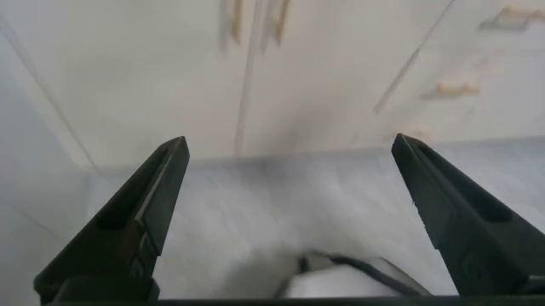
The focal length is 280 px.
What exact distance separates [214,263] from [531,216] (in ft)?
4.307

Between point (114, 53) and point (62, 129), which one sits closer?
point (114, 53)

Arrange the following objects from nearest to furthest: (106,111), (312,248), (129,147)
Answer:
1. (106,111)
2. (129,147)
3. (312,248)

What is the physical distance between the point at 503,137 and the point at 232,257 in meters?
1.257

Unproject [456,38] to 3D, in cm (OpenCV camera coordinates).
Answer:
(43.6, -27.5, 63.7)

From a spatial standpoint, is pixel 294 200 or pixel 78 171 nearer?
pixel 78 171

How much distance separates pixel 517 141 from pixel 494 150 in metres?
0.178

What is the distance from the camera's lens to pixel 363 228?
0.958 meters

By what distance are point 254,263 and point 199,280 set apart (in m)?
0.161

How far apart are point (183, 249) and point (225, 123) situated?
389mm

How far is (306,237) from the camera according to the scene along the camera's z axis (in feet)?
2.953

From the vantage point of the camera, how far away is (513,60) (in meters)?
0.761

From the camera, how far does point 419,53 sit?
65.2cm

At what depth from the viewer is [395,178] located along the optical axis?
110.4cm

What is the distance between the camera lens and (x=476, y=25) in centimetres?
61.8

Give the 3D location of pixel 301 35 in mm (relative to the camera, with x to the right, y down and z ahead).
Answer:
(61, -238, 540)

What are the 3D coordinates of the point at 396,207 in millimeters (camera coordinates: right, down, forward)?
(473, 191, 1031)

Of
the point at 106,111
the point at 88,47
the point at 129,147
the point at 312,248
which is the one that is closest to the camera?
the point at 88,47

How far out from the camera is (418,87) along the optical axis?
2.499 ft

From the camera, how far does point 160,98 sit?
604mm

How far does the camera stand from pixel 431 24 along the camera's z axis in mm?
584

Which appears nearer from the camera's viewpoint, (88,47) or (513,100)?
(88,47)

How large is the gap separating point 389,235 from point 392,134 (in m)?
0.351
